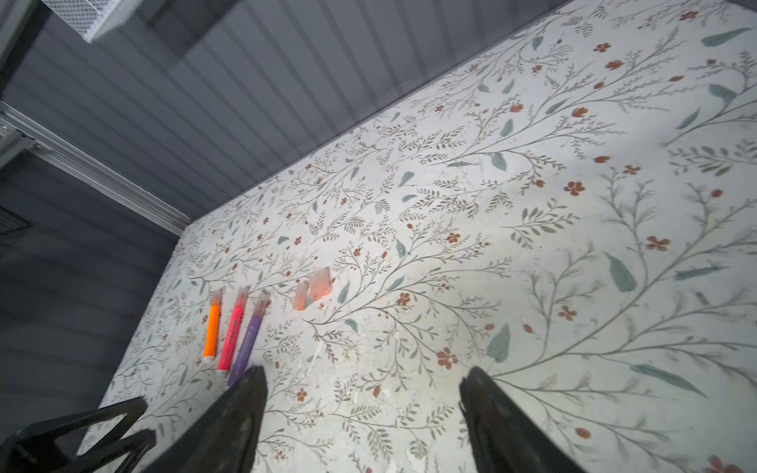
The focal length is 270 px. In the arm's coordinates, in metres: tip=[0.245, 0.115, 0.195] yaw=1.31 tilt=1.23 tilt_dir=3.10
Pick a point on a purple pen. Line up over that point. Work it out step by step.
Purple pen: pixel (248, 342)
Spot straight below the gripper: (479, 430)
Offset right in the image ≈ -0.300 m
Offset up in the image ≈ 0.117 m
Image right, in the arm's axes = (cos(yaw), sin(yaw)) = (cos(1.31), sin(1.31)) = (0.258, 0.966)
Image up, in the arm's axes = (-sin(yaw), cos(yaw)) = (-0.966, 0.258)
Move = offset right × image right + offset up × image up = -0.300 × (0.258, 0.966) + 0.117 × (-0.966, 0.258) = (-0.190, -0.260) m
New position = tip + move = (0.245, 0.115) + (-0.190, -0.260) = (0.055, -0.145) m
Length of the move = √((-0.190)² + (-0.260)²) = 0.322 m
Already lined up (within 0.02 m)? 0.322 ≥ 0.02, so no
